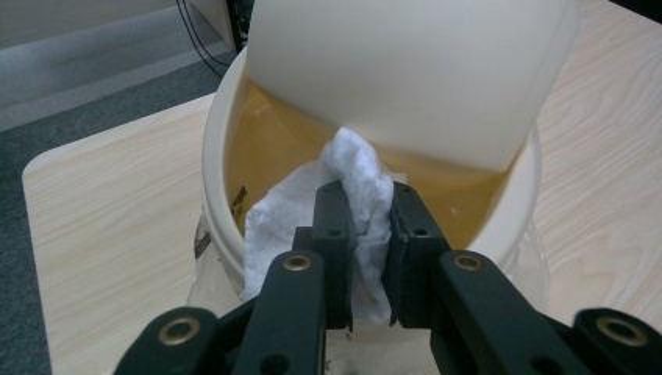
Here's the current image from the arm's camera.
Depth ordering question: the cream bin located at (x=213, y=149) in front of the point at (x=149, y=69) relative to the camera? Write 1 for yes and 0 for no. 1
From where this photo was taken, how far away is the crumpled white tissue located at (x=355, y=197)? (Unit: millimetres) 91 millimetres
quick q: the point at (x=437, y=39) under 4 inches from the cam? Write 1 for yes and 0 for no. 1
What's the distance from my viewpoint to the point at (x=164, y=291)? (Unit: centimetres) 24.5 centimetres
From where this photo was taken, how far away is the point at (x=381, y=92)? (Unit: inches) 3.5 inches
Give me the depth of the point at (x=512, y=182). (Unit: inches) 4.0 inches
